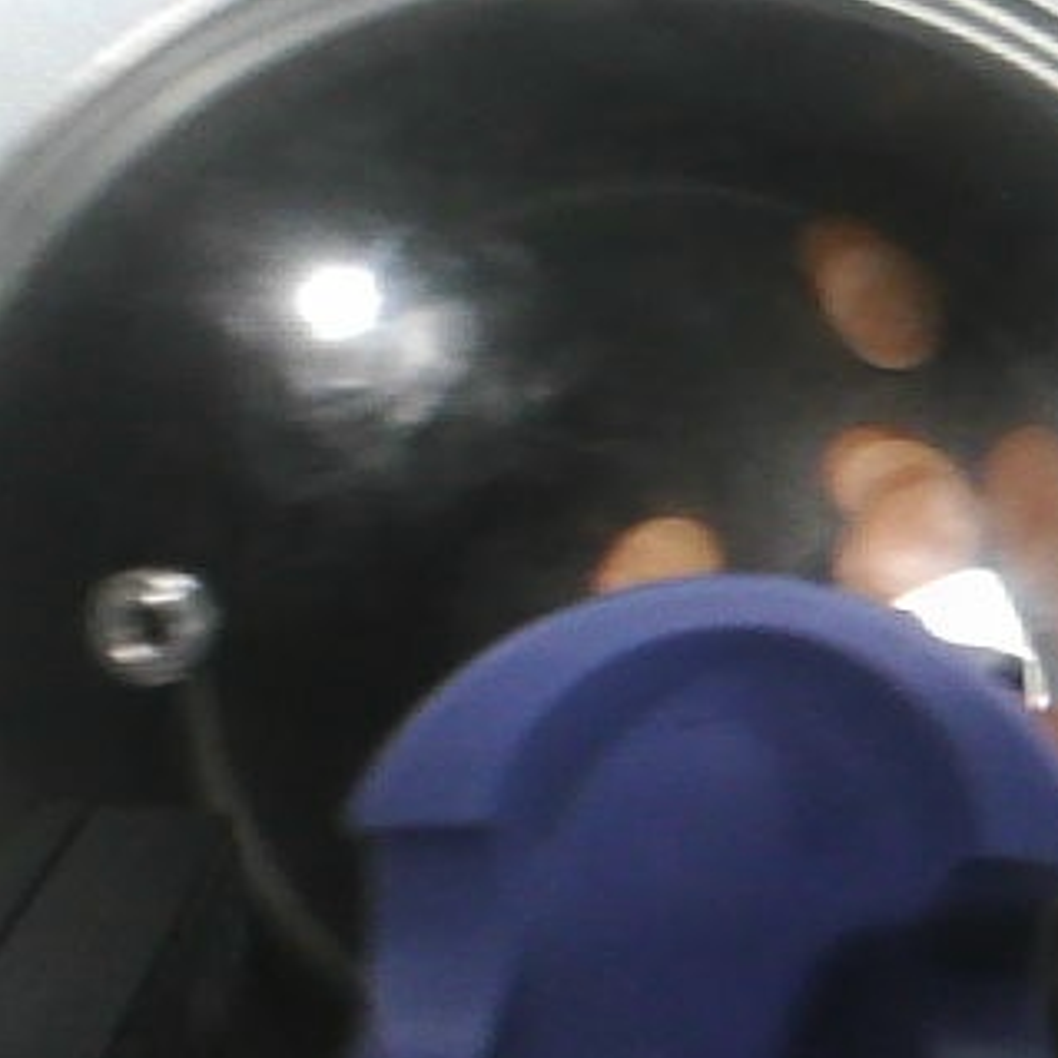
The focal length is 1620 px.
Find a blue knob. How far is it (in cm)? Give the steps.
Location: (718, 857)
Opposite edges: (369, 949), (1039, 966)
Span in the image = sqrt((1039 - 369)^2 + (966 - 949)^2) = 670 px
Physical span ≈ 5.0 cm
Depth = focal length * physical span / span in the image = 1620 * 5.0 / 670 = 12.1 cm
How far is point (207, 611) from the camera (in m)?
0.249
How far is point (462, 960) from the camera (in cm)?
11.9
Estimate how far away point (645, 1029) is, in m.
0.123
